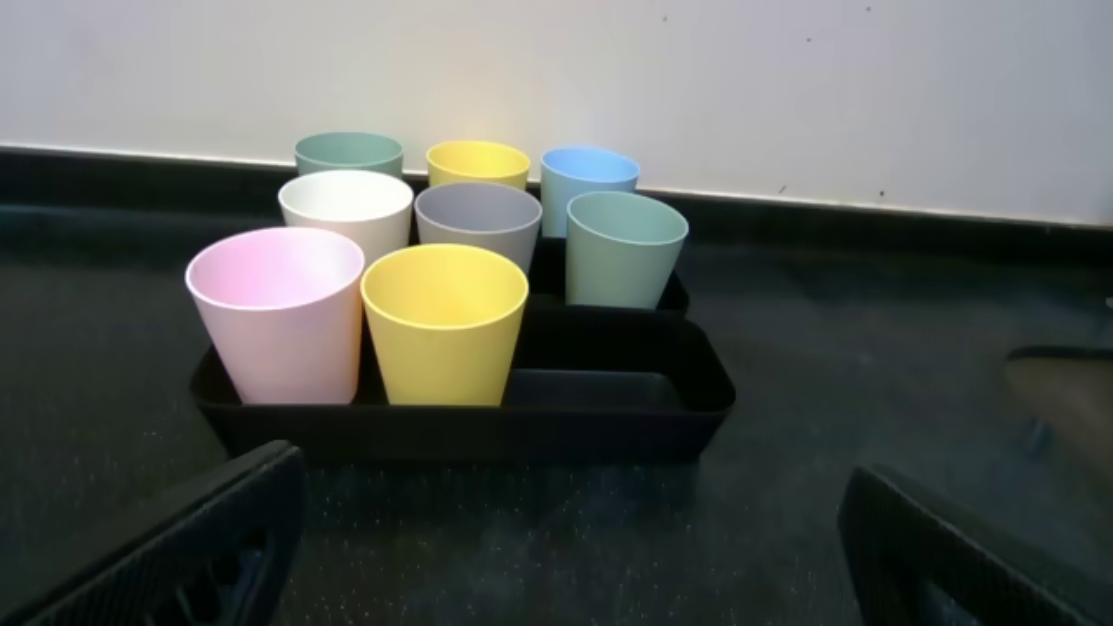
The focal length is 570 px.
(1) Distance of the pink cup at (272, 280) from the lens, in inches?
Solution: around 11.8in
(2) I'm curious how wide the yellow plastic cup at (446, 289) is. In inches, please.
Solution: around 2.7in
